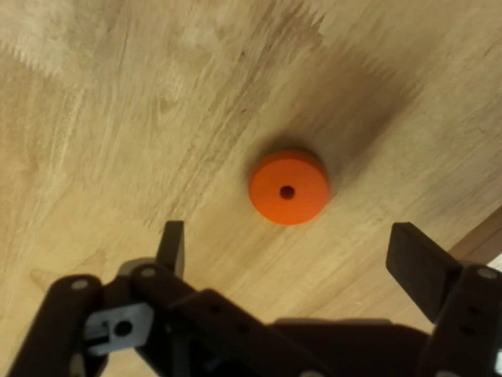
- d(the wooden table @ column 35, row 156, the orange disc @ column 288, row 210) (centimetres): 13.7
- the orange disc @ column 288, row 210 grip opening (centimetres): 3.6
